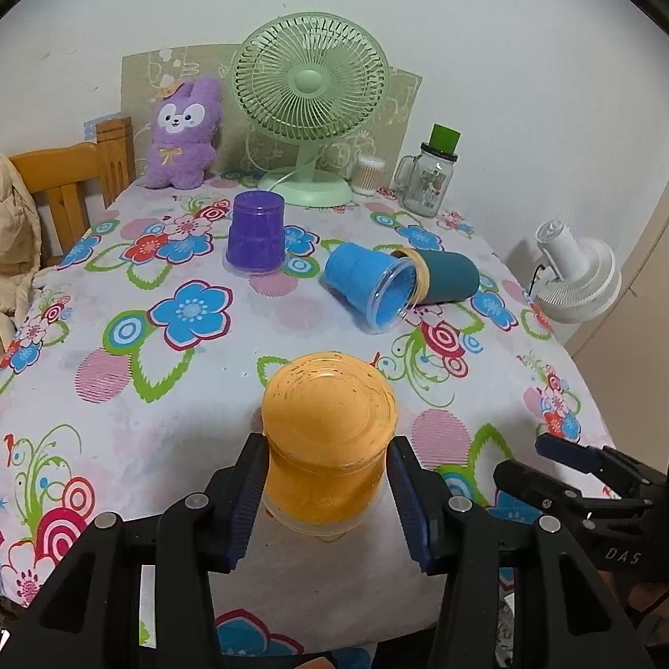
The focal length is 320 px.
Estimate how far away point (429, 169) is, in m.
0.482
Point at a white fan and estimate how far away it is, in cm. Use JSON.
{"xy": [585, 286], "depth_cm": 58.8}
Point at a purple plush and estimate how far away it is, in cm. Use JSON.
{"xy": [188, 117], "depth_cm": 38.9}
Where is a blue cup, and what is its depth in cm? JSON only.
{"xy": [376, 282], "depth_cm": 26.6}
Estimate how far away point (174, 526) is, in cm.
6.5
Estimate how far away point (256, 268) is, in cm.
32.3
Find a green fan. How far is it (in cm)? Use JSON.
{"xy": [314, 96], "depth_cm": 30.8}
